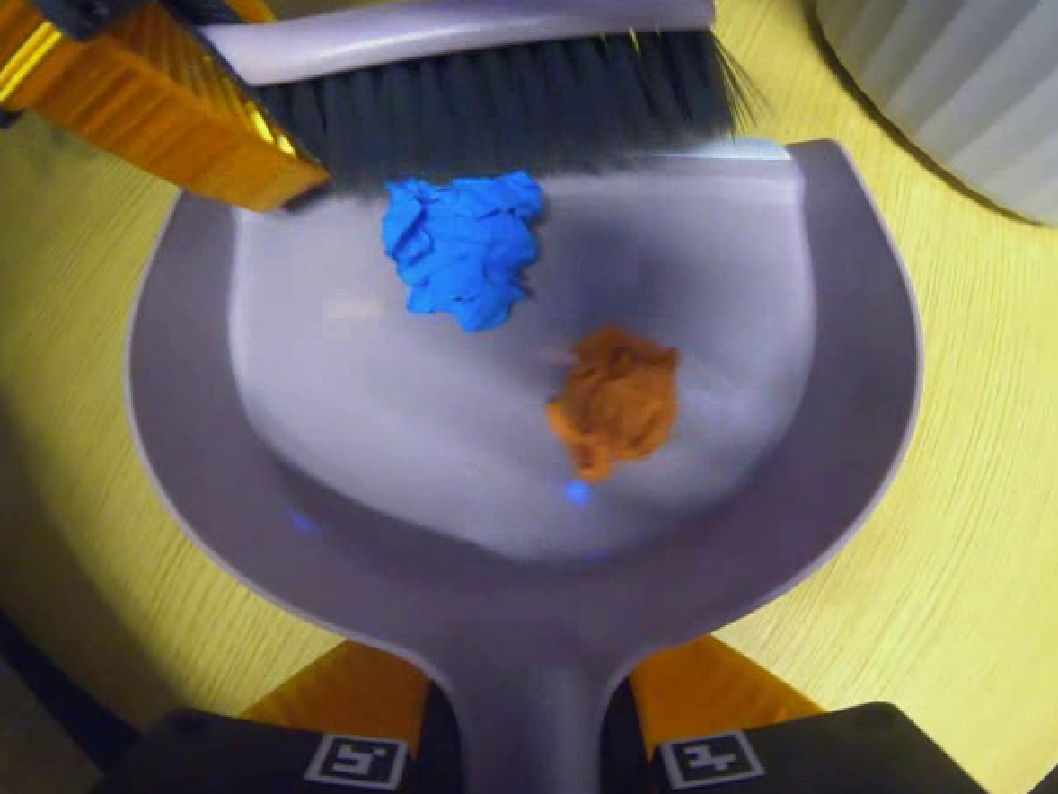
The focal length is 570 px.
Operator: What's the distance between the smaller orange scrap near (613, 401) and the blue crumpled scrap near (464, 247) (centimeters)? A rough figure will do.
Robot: 7 cm.
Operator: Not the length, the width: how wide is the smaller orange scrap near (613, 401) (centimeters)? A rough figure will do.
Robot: 3 cm.
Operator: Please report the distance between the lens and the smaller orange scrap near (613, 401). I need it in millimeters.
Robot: 154 mm.
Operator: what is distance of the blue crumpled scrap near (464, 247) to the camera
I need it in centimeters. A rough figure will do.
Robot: 16 cm.
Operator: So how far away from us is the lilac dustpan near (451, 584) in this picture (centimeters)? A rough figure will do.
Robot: 13 cm.
